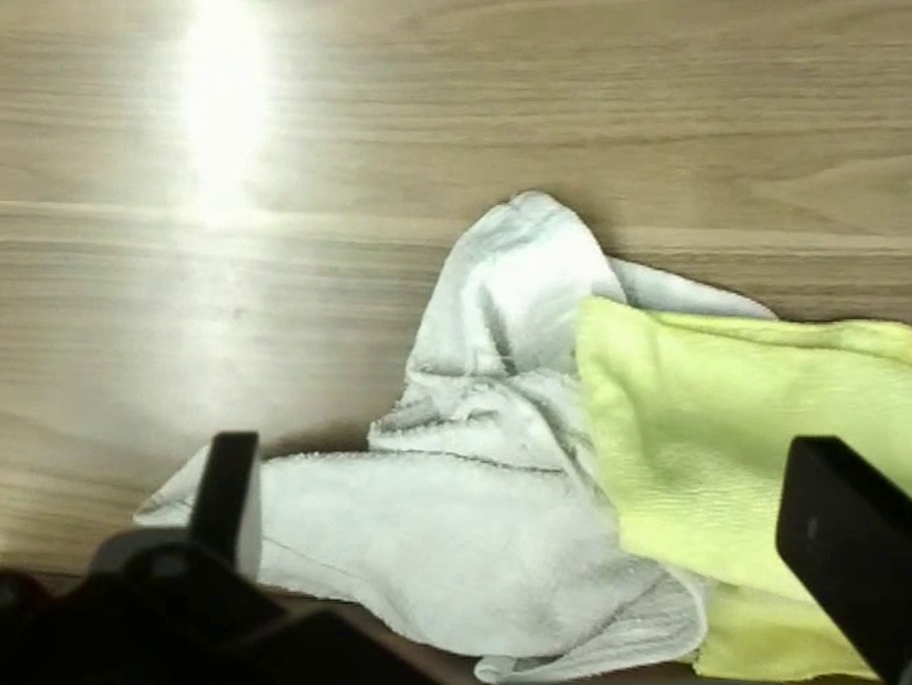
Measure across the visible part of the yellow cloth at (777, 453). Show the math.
Actual size ≈ 15.0 cm
Opposite edges: (760, 678), (788, 323)
Size in the image = √((788 − 760)² + (678 − 323)²) = 356 px
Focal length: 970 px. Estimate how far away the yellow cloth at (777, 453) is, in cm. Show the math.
Depth = focal length × actual size ÷ size in the image = 970 × 15.0 ÷ 356 = 40.9 cm
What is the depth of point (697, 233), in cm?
42.2
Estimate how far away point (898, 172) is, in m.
0.40
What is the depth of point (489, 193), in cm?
43.8
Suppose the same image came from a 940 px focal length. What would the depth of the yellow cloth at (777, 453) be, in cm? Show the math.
Depth = focal length × actual size ÷ size in the image = 940 × 15.0 ÷ 356 = 39.6 cm
